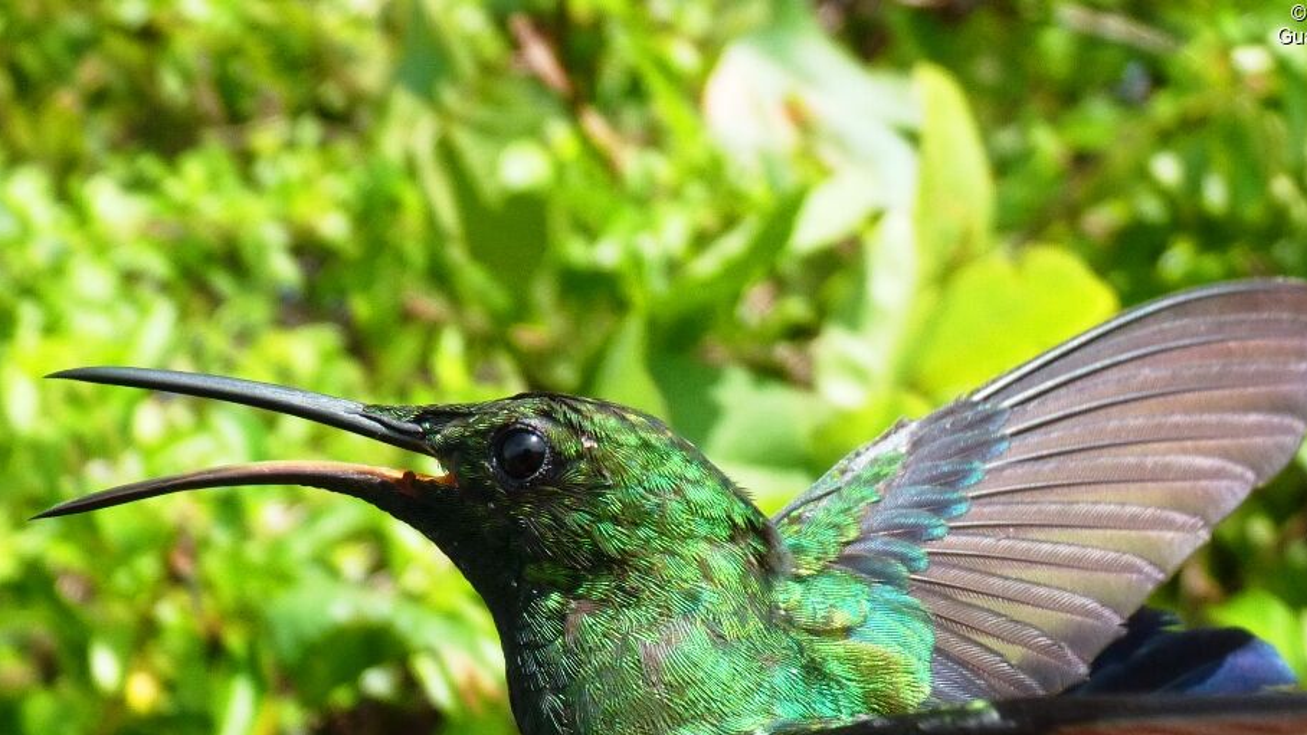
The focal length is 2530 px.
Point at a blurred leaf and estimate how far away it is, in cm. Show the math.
Position in the image: (950, 180)
Edge pixels: (940, 68), (953, 269)
Span in the image = √((953 − 940)² + (269 − 68)²) = 201 px
Actual span ≈ 3.5 cm
Depth = focal length × actual span / span in the image = 2530 × 3.5 / 201 = 44.1 cm
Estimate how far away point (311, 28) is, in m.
0.56
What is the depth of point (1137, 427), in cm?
37.7
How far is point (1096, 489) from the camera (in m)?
0.38
